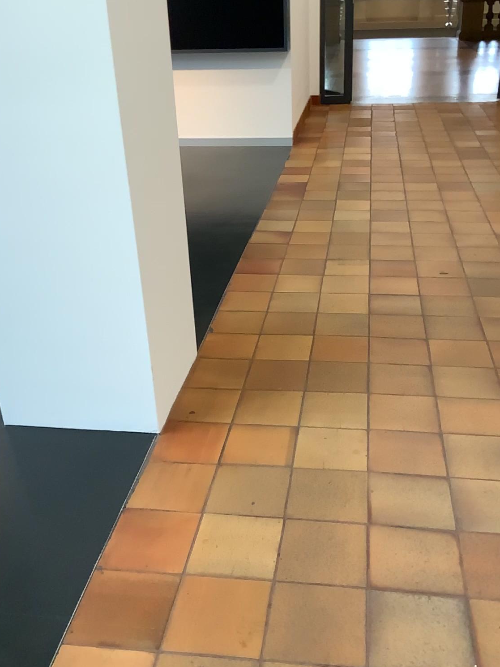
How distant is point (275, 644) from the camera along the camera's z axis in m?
1.73

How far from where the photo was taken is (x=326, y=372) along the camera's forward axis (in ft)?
9.59

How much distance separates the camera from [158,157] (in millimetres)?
2503

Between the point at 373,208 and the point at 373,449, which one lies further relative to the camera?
the point at 373,208

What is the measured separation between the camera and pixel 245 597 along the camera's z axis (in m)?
1.86

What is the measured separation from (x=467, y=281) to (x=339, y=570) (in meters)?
2.20

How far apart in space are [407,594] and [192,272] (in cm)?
238

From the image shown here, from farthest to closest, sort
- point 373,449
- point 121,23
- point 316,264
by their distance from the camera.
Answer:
point 316,264 → point 373,449 → point 121,23

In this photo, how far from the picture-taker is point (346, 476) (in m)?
2.30

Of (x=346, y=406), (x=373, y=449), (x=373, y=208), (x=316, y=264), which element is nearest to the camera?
(x=373, y=449)

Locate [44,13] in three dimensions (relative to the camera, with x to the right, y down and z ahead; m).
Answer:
(-0.57, -0.89, 1.98)

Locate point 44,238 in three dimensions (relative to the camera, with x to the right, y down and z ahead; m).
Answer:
(-0.65, -0.30, 2.29)

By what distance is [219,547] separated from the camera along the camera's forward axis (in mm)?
2039

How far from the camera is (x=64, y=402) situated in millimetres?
2572

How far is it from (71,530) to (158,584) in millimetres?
368

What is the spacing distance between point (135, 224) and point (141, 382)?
562 millimetres

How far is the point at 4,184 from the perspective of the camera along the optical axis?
222 centimetres

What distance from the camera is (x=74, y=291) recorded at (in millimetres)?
2361

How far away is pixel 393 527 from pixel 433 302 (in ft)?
5.48

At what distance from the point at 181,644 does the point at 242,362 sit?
1.45m

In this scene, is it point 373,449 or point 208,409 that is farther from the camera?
point 208,409

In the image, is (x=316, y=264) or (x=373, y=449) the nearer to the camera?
(x=373, y=449)

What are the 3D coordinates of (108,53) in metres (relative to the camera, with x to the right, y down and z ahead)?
(-0.40, -0.79, 2.01)
